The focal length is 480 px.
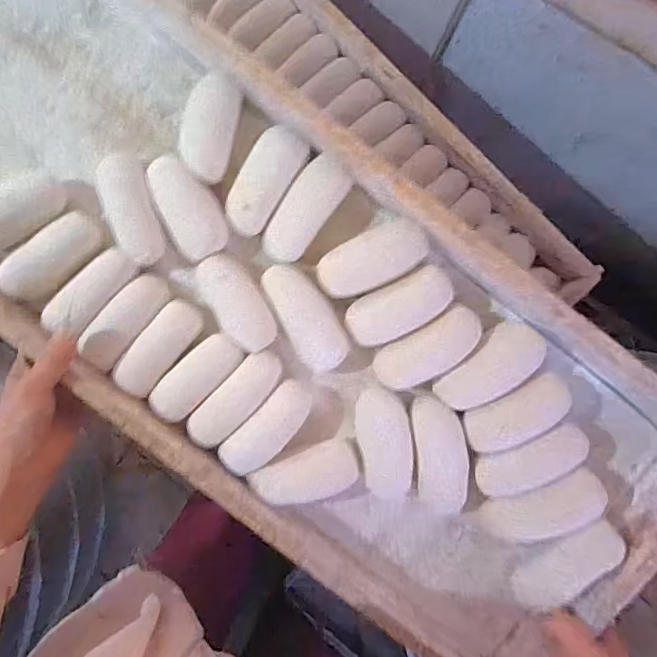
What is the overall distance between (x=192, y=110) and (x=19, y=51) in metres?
0.173

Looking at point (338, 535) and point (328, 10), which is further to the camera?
point (328, 10)

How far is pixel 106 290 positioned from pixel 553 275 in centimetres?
48.6

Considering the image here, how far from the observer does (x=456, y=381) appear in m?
0.433

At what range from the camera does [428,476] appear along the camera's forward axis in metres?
0.446

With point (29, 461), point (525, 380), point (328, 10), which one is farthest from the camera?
point (328, 10)

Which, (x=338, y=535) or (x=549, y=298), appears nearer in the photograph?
(x=549, y=298)

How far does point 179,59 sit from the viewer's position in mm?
394

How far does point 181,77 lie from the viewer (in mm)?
397

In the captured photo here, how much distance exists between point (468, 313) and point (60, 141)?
38.7cm

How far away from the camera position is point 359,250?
41.0 cm

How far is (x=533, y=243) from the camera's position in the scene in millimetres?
575

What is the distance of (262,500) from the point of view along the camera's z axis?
1.336ft

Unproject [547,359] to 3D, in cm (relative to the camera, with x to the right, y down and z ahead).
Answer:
(18.0, 2.5, 43.8)

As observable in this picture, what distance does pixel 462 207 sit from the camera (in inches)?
23.26

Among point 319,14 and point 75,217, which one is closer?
point 75,217

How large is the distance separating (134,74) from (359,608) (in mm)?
494

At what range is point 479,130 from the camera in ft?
2.620

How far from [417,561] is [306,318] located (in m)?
0.249

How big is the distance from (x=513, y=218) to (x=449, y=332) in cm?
22.5

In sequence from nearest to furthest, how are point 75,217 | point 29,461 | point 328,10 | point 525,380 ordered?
point 29,461
point 75,217
point 525,380
point 328,10

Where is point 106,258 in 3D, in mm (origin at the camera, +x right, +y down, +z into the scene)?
(-187, -59, 373)

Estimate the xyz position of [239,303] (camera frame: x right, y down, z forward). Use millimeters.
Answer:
(-80, -22, 404)
